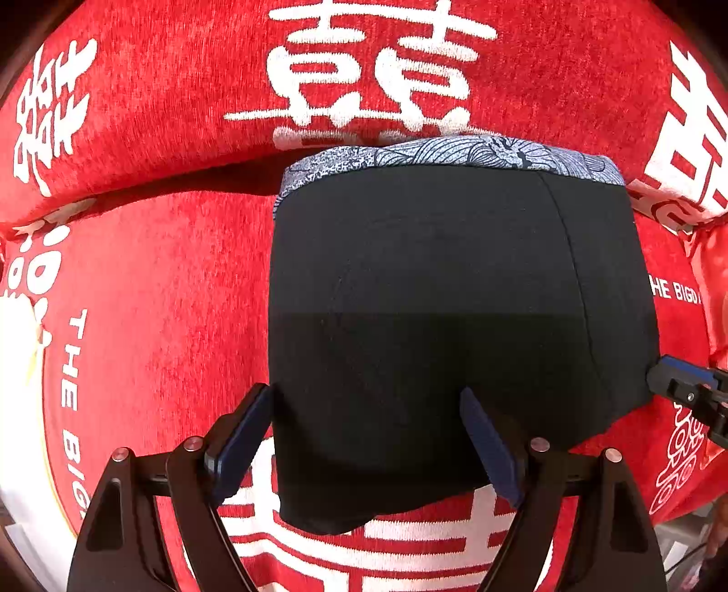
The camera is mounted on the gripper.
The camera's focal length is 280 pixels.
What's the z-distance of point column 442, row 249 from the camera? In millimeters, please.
about 125 millimeters
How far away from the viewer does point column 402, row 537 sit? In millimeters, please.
about 139 millimeters
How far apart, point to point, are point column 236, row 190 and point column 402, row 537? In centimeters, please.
about 30.9 centimeters
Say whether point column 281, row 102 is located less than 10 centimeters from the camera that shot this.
nope
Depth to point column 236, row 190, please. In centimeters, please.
about 22.3 centimeters
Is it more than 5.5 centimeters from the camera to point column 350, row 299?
yep
